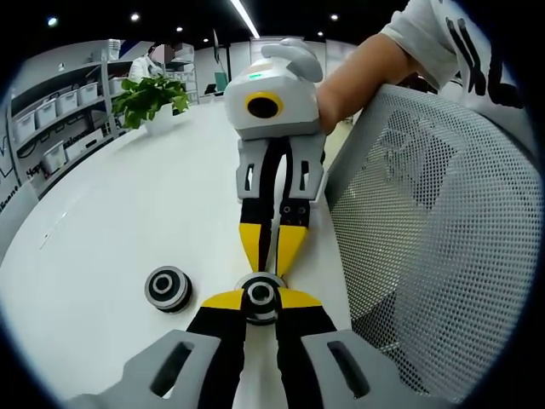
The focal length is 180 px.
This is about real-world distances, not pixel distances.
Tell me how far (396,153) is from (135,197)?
0.399m

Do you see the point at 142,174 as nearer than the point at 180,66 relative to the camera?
Yes

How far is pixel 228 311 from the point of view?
8.2 centimetres

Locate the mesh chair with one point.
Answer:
(426, 239)

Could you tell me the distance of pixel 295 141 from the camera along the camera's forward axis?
0.496 feet

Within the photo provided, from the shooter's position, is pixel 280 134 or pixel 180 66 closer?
pixel 280 134

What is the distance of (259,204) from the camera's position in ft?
0.501

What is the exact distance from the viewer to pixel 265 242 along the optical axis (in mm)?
153

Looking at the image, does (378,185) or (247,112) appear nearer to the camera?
(247,112)

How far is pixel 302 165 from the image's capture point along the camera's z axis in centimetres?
14.7

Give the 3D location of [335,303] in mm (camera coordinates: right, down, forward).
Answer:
(58, 81, 129)

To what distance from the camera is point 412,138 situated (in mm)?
140

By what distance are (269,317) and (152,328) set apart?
0.338 feet

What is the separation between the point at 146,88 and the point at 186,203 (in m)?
0.663

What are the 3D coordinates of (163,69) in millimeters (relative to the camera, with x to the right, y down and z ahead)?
(-1901, -2510, 2150)

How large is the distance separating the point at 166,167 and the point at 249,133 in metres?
0.283

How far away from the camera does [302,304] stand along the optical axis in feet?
0.292

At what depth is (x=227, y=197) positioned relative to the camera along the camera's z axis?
0.249 meters
